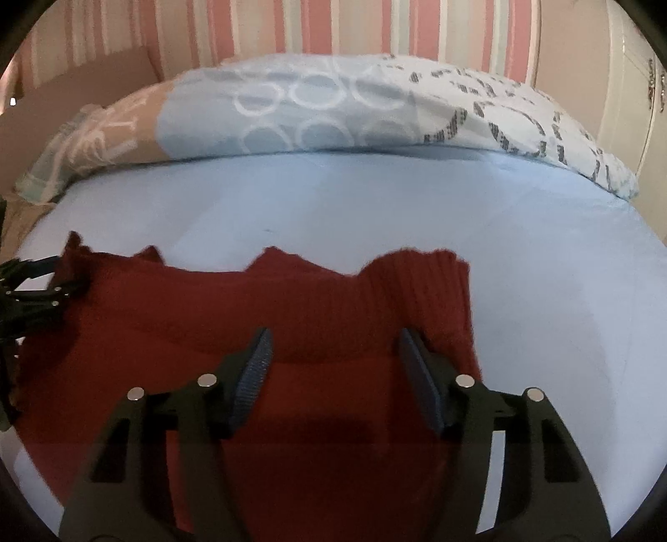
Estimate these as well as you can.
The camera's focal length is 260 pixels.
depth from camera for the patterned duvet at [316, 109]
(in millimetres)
354 mm
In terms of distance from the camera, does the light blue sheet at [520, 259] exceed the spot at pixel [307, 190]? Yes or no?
no
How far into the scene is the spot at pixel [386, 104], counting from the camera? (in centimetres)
34.3 cm
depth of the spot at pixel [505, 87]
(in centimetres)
44.0 cm
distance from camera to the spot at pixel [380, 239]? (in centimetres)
24.9 cm
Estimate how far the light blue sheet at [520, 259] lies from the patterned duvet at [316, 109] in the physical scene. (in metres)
0.357 m
